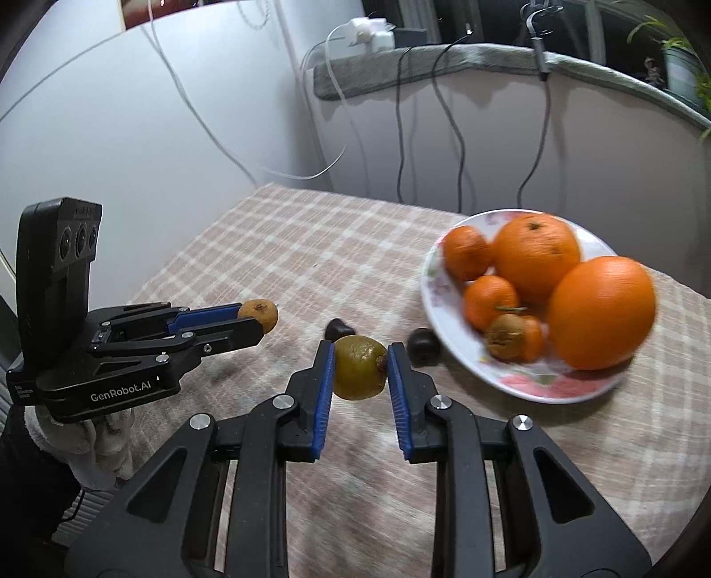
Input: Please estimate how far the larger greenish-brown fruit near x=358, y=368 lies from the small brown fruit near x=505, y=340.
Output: That's roughly 8.4 cm.
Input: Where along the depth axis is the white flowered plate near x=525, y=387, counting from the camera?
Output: That's 11.8 cm.
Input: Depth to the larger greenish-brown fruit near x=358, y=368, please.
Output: That's 11.5 cm.
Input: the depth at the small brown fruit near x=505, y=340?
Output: About 13.5 cm from the camera.
